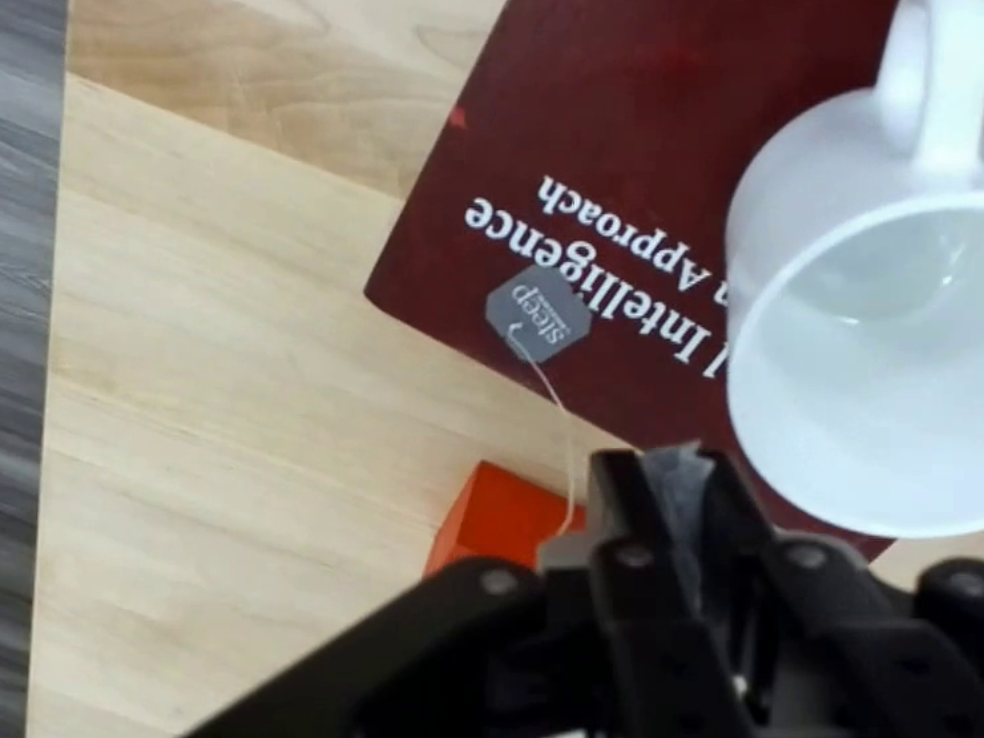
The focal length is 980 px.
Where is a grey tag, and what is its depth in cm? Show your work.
Pixel: (539, 314)
Endpoints: (512, 279), (563, 349)
Apparent size = sqrt((563 - 512)**2 + (349 - 279)**2) = 87 px
Real size ~ 2.7 cm
Distance = focal length * real size / apparent size = 980 * 2.7 / 87 = 30.4 cm
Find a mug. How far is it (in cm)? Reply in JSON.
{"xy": [944, 376], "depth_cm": 24.3}
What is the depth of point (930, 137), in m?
0.18
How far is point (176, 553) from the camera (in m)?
0.44
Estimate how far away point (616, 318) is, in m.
0.29
